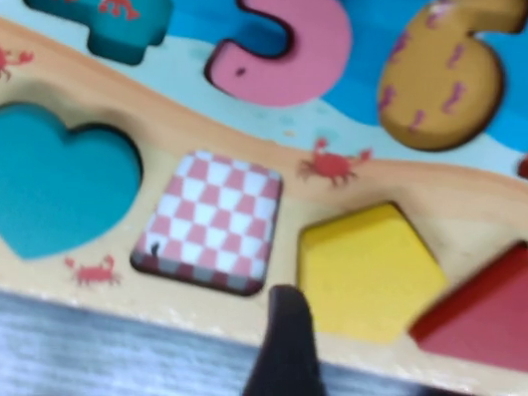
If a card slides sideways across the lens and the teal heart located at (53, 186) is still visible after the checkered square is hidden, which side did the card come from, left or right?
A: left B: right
B
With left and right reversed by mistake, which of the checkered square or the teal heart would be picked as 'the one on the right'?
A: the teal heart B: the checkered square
A
